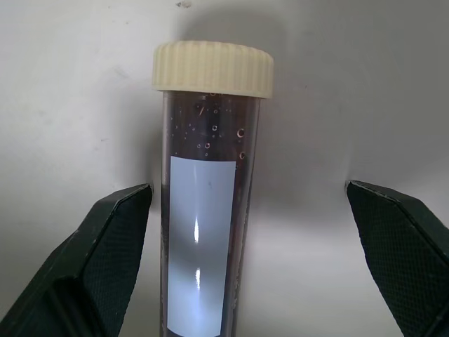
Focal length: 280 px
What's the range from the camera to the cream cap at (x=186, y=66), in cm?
6.9cm
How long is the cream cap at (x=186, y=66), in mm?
32mm
